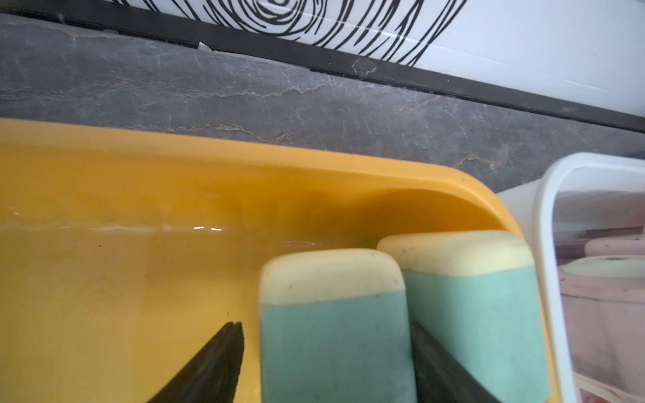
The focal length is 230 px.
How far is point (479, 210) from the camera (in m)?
0.110
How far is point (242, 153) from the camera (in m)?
0.084
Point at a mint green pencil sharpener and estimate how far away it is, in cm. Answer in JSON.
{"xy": [335, 335], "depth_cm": 7.1}
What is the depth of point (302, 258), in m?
0.076
